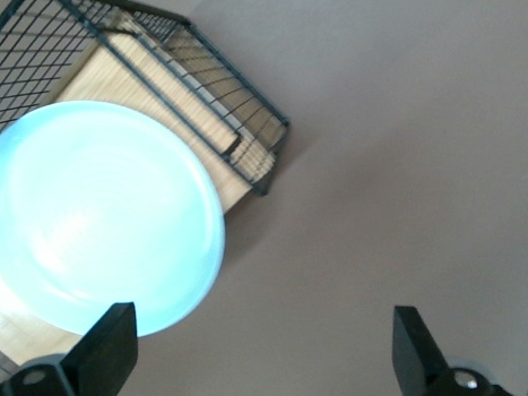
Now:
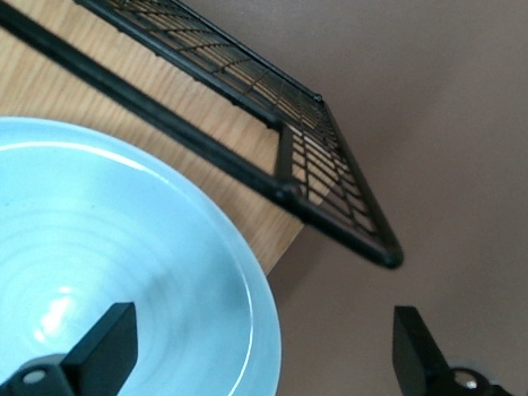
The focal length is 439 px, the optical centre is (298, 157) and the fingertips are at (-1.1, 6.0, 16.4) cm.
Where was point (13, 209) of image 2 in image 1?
[94, 150]
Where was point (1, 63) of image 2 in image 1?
[106, 73]
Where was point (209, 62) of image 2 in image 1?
[216, 92]
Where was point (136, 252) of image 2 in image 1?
[153, 185]
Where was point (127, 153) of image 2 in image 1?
[162, 132]
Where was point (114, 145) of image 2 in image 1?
[156, 127]
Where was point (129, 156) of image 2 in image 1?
[162, 134]
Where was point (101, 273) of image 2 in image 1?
[131, 192]
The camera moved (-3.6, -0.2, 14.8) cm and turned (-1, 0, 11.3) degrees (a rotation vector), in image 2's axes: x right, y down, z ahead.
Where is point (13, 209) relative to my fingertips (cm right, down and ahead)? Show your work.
Match in image 1: (94, 150)
Lens distortion: small
Corrected for the turn = (94, 150) rotated by (1, 0, -11.3) degrees = (96, 182)
Shift in x = 96 − 13 = 83 px
Pixels from centre = 96 − 298 = -202 px
Depth = (focal length × move right − pixels from centre × move ahead) / shift = (439 × (-3.6) − (-202) × 14.8) / 83 = (-1580.4 − (-2989.6)) / 83 = 1409.2 / 83 = 17.0 cm
Right of the camera ≈ -11.2 cm
Down from the camera ≈ 2.0 cm
From the fingertips = (right, down, depth) − fingertips = (-11.2, 2.0, 17.0) − (-1.1, 6.0, 16.4) = (-10.1, -4.0, 0.6) cm
Would the fingertips close on that exact spot? no
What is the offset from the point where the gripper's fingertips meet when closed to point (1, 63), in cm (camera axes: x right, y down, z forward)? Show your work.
Match in image 1: (106, 73)
Lens distortion: small
Corrected for the turn = (106, 73) rotated by (1, 0, -11.3) degrees = (92, 105)
Shift in x = 92 − 1 = 91 px
Pixels from centre = 92 − 298 = -206 px
Depth = (focal length × move right − pixels from centre × move ahead) / shift = (439 × (-3.6) − (-206) × 14.8) / 91 = (-1580.4 − (-3048.8)) / 91 = 1468.4 / 91 = 16.1 cm
Right of the camera = (x − centre x) × depth / focal length = (1 − 298) × 16.1 / 439 = -10.9 cm
Down from the camera = (y − centre y) × depth / focal length = (63 − 157) × 16.1 / 439 = -3.4 cm
From the fingertips = (right, down, depth) − fingertips = (-10.9, -3.4, 16.1) − (-1.1, 6.0, 16.4) = (-9.8, -9.4, -0.3) cm
Would the fingertips close on that exact spot? no
